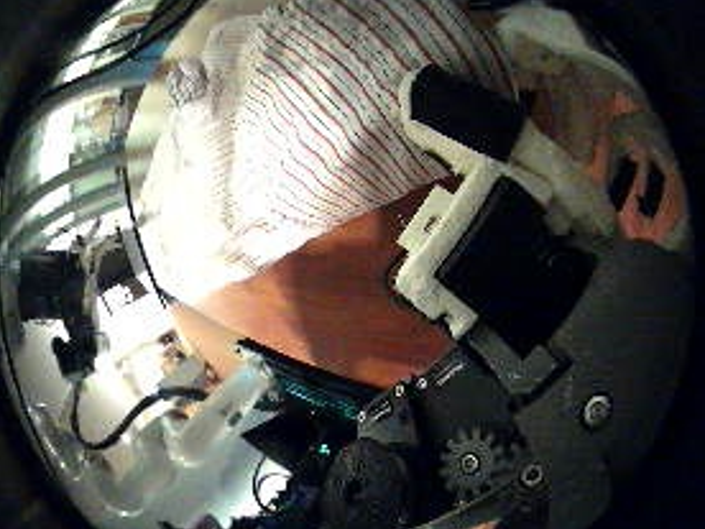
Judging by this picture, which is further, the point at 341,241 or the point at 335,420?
the point at 335,420

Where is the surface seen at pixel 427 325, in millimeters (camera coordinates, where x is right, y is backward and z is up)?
(59, -140, -47)

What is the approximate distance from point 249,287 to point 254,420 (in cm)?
46.3

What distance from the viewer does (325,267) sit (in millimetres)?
158

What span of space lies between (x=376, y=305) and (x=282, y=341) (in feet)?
0.513

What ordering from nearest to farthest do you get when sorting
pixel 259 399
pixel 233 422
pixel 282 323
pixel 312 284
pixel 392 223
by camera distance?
1. pixel 392 223
2. pixel 312 284
3. pixel 282 323
4. pixel 233 422
5. pixel 259 399

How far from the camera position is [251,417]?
389 millimetres

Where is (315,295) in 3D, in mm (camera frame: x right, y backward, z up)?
(-34, -176, -29)

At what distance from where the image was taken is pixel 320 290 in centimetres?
17.1

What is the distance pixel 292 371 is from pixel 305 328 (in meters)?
0.249

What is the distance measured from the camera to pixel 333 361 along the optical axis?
0.674 ft

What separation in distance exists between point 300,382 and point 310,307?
0.303 m

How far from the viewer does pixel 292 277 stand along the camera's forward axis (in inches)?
7.07

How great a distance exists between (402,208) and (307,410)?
56.3cm

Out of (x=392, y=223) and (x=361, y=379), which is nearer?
(x=392, y=223)

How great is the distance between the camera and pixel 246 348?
0.427 meters

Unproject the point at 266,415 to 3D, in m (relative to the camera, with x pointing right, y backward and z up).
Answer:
(-0.246, -0.435, -0.443)

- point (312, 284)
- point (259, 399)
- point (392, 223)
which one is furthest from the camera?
point (259, 399)

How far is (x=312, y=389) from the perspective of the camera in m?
0.371

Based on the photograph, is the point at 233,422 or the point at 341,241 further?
the point at 233,422

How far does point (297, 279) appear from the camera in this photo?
0.584ft

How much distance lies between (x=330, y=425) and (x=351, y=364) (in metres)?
0.344

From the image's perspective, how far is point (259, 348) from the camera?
42.2 cm
